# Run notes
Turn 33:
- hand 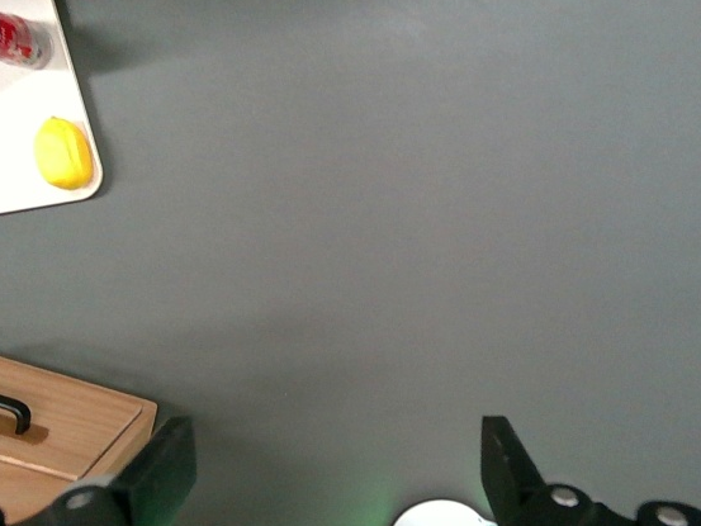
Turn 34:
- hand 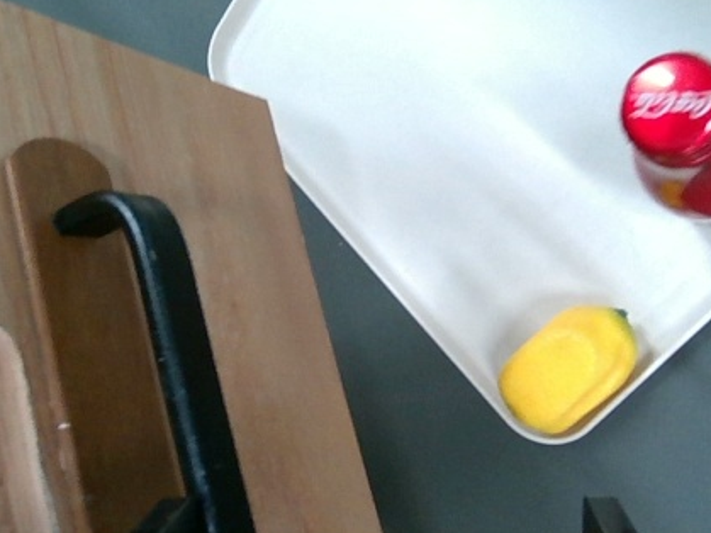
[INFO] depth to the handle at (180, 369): 14.7 centimeters
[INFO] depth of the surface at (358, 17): 43.8 centimeters
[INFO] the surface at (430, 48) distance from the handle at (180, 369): 31.8 centimeters
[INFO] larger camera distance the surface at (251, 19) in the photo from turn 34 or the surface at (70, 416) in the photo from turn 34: the surface at (251, 19) in the photo from turn 34
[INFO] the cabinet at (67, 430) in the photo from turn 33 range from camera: 57.1 centimeters
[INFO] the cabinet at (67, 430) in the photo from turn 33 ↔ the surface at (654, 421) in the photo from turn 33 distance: 75.8 centimeters
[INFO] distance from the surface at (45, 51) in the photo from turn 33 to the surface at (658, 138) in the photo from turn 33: 72.1 centimeters
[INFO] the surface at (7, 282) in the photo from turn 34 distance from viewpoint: 15.7 centimeters
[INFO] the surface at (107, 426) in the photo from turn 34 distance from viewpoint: 15.8 centimeters
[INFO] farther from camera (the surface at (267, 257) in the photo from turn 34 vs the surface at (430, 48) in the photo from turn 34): the surface at (430, 48) in the photo from turn 34
